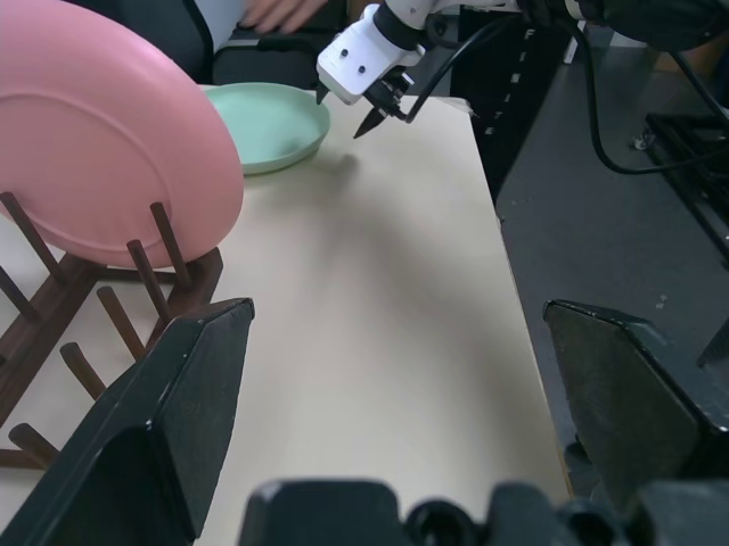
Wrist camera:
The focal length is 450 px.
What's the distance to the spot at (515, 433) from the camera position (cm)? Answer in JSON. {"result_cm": 27}
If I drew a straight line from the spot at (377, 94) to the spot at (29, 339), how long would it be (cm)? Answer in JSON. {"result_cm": 31}
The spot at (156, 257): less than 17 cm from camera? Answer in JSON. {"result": false}
